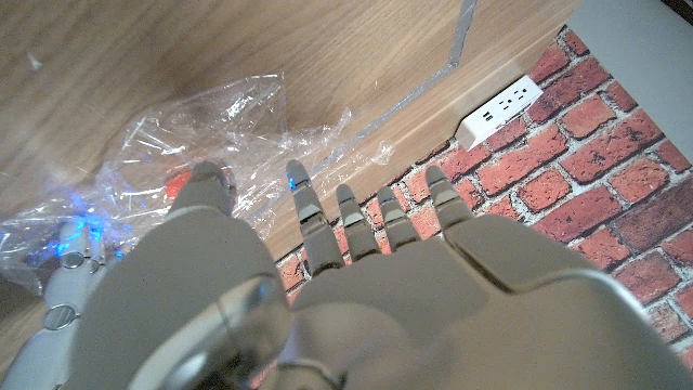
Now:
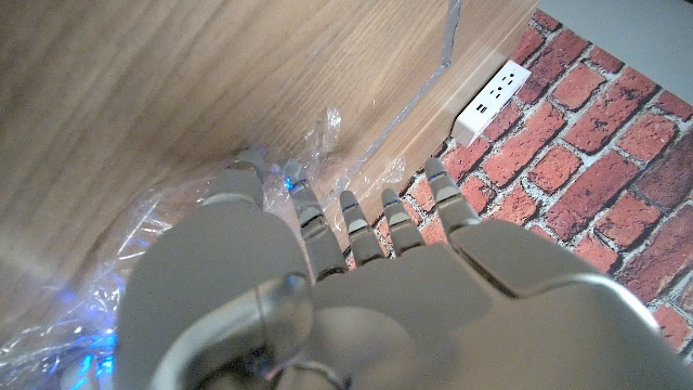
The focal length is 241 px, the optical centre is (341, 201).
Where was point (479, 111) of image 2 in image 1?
[484, 118]
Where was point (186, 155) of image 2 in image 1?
[202, 89]
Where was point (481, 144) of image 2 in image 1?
[481, 151]
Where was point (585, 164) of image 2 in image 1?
[573, 192]
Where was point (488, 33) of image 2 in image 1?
[504, 42]
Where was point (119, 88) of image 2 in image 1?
[160, 21]
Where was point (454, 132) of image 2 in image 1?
[458, 133]
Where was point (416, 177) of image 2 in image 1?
[414, 167]
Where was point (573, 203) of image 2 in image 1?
[552, 225]
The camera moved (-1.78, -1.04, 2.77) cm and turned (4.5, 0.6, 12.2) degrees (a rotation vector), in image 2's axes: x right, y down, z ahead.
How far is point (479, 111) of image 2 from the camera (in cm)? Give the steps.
Match in image 1: (484, 118)
Lens distortion: small, but non-square pixels can throw off triangulation
Depth by eye ≈ 43.3 cm
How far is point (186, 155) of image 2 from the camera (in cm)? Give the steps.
Match in image 1: (202, 89)
Lens distortion: small, but non-square pixels can throw off triangulation
Depth by eye ≈ 11.9 cm
